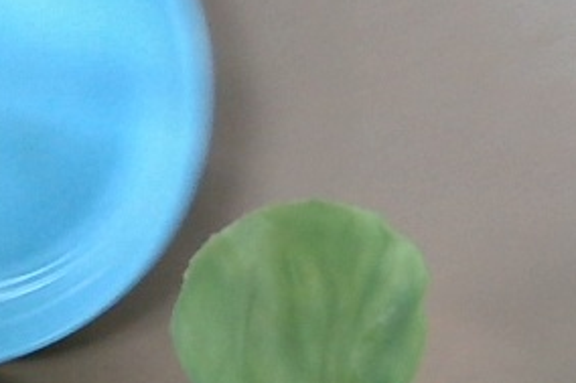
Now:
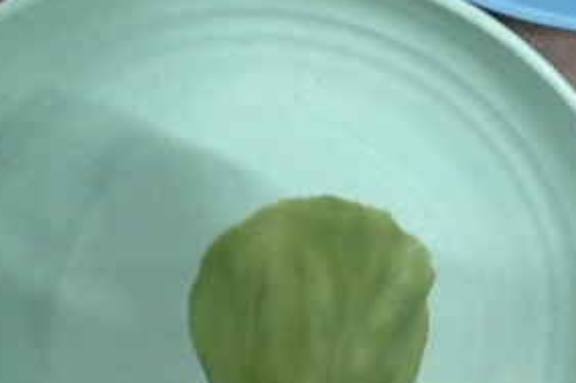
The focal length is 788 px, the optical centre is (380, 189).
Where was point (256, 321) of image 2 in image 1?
moved
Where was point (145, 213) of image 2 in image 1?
out of view
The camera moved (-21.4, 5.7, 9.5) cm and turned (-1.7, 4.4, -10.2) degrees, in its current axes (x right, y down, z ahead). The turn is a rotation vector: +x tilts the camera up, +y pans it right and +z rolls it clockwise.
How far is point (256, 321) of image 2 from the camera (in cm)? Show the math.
Same point in image 1: it moved, so can't triangulate
Estimated depth ≈ 12.9 cm
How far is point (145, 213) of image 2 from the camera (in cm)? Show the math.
Same point in image 1: out of view, so can't triangulate
Estimated depth ≈ 19.0 cm
